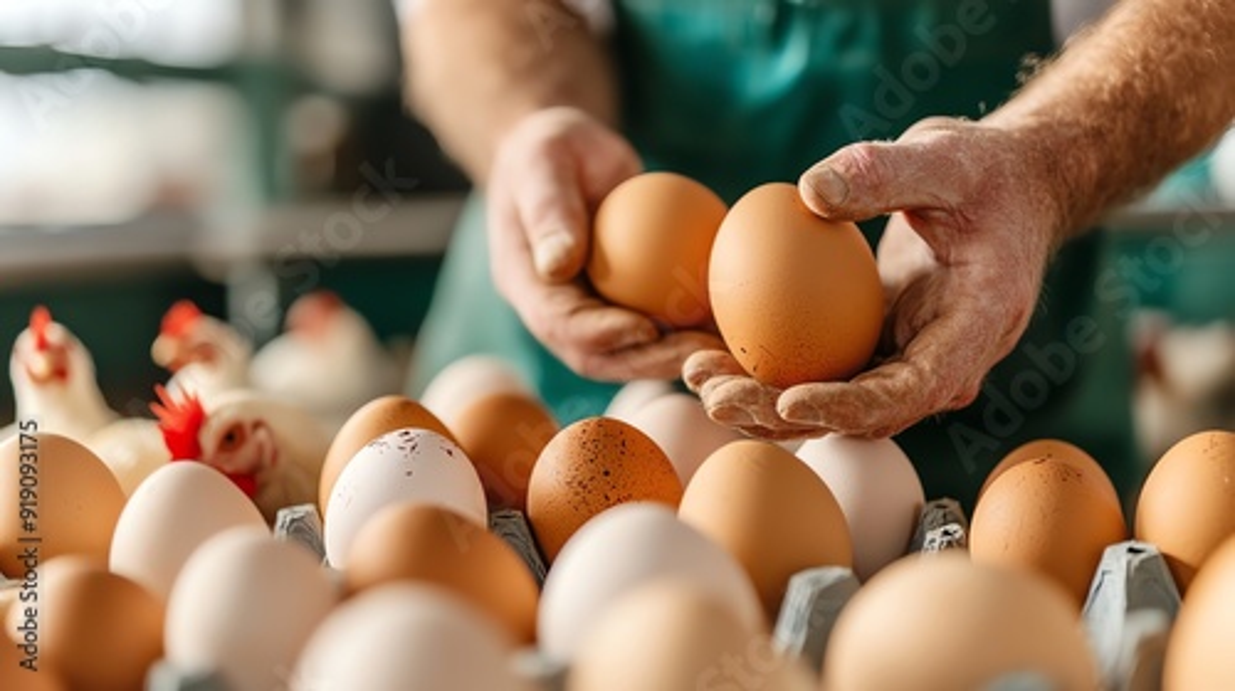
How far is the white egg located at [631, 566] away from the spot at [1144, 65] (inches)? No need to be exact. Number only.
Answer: 13
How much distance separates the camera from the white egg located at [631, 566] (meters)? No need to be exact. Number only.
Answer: 0.55
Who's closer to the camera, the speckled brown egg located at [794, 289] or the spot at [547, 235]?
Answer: speckled brown egg located at [794, 289]
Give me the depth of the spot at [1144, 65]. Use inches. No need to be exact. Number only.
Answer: 31
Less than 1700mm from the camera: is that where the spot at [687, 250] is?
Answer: yes
